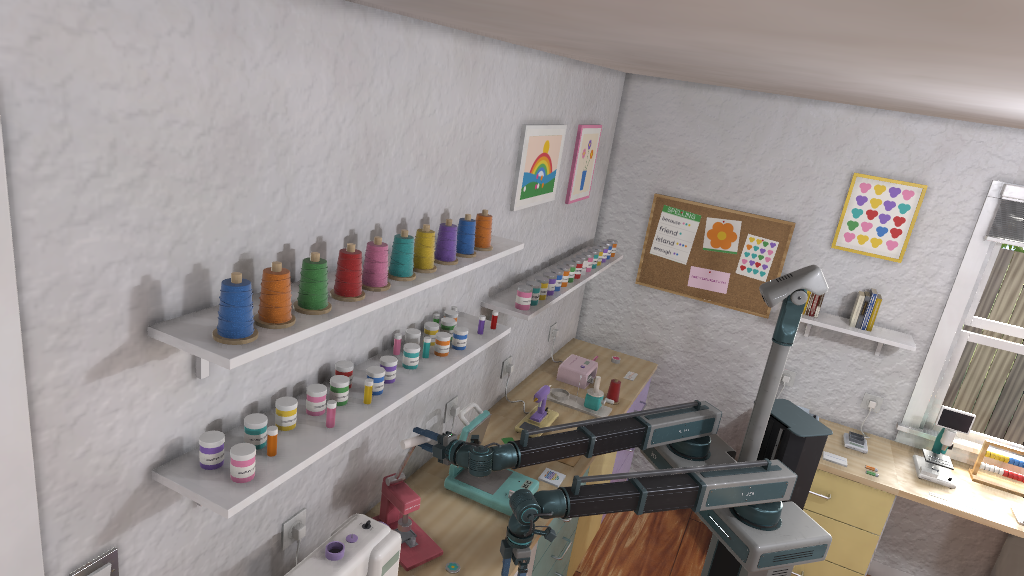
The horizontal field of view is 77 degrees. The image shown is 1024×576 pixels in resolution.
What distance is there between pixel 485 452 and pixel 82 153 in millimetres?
1141

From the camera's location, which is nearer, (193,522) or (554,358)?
(193,522)

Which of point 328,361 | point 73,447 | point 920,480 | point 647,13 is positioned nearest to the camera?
point 647,13

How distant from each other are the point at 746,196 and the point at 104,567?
2.951m

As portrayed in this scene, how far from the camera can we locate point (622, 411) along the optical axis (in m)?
2.967

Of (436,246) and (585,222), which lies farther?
(585,222)

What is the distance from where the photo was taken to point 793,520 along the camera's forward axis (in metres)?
1.885

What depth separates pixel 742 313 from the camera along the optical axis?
335.3 centimetres

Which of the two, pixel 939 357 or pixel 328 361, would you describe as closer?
pixel 328 361

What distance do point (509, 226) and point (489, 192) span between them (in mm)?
263

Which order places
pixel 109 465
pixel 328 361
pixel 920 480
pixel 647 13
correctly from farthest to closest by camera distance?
pixel 920 480 > pixel 328 361 > pixel 109 465 > pixel 647 13

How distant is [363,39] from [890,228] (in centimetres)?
257.6

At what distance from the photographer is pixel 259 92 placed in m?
1.244

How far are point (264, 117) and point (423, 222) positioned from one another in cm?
69.6

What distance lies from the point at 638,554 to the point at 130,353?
9.110ft

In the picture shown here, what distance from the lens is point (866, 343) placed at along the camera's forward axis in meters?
3.135

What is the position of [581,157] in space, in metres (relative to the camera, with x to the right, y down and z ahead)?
(0.319, -0.600, 2.983)

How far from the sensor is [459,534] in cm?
202.6

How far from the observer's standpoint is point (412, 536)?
6.407ft

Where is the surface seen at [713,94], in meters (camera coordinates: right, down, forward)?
(0.987, -0.948, 3.179)

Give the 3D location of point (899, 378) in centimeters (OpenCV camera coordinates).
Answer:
(185.6, 43.3, 310.8)

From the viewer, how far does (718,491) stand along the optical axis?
5.706 ft

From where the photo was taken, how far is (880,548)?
332.1 centimetres
